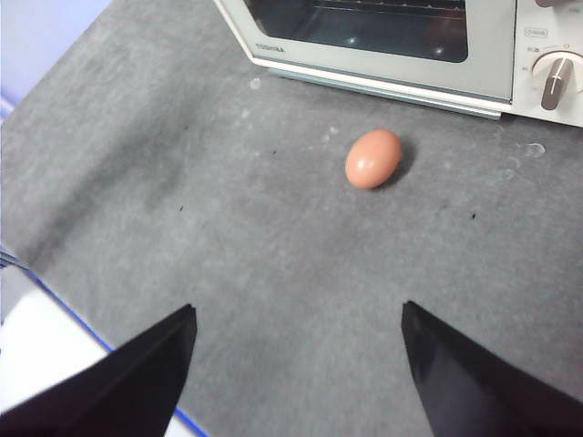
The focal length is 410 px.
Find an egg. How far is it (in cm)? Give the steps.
Location: (373, 157)
Endpoints: (359, 187), (387, 130)
Size in the image = sqrt((387 - 359)^2 + (187 - 130)^2) = 64 px
Actual size ≈ 5.6 cm
Depth = focal length * actual size / size in the image = 410 * 5.6 / 64 = 35.9 cm
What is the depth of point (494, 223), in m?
0.33
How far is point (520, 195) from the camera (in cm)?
32.9
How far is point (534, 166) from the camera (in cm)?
33.6
